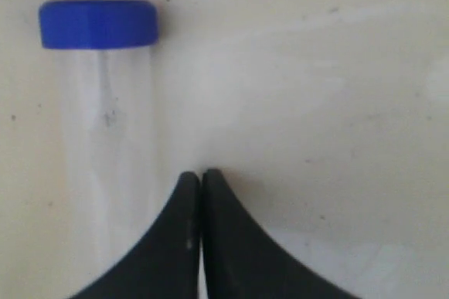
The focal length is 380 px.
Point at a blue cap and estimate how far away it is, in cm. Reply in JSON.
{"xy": [72, 24], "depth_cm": 9.6}
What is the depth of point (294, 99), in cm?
10.5
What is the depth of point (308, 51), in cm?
10.2
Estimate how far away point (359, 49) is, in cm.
9.7
